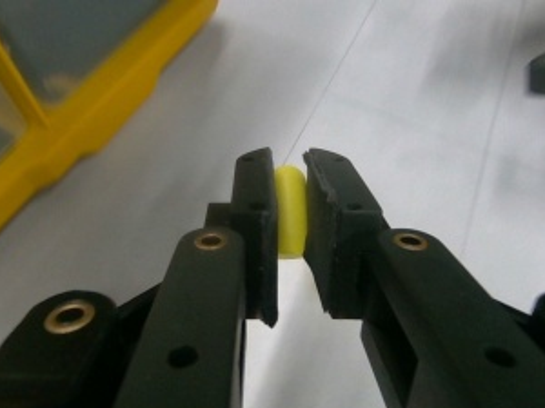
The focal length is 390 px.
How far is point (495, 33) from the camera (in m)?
0.256
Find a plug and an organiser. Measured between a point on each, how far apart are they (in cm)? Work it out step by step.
Plug: pixel (289, 213), depth ≈ 10.8 cm
Organiser: pixel (57, 136), depth ≈ 16.9 cm
Offset across the image ≈ 10.2 cm
Depth offset = 16.9 - 10.8 = 6.1 cm
Total distance = √(offset across the image² + depth offset²) = √(10.2² + 6.1²) = 11.9 cm
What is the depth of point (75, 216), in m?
0.176
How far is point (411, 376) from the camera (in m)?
0.069
